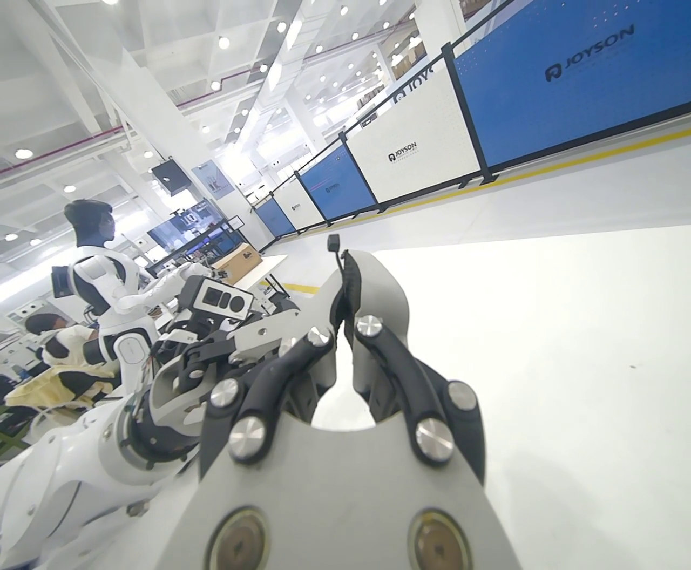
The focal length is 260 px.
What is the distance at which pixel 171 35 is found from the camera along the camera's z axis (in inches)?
160.53

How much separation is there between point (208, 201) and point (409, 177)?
3.868 metres

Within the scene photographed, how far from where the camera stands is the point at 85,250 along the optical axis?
49.97 inches

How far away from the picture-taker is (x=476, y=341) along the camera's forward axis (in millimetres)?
324

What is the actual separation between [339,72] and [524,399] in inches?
261.77

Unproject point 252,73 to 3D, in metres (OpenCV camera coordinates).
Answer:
(-2.075, -4.324, 5.207)

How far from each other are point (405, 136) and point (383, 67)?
3.943 meters

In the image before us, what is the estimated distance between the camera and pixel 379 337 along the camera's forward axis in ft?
0.302

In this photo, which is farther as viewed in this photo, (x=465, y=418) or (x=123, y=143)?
(x=123, y=143)

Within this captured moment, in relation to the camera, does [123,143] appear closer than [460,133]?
No

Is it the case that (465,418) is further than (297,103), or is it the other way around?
(297,103)

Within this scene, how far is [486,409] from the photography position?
256 mm

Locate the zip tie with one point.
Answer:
(334,243)

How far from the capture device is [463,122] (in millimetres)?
2048

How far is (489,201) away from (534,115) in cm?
64.5

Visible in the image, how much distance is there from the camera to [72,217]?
1.286 m

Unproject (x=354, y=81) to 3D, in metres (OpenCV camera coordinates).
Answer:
(0.137, -4.203, 5.287)

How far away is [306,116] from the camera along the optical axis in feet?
17.437
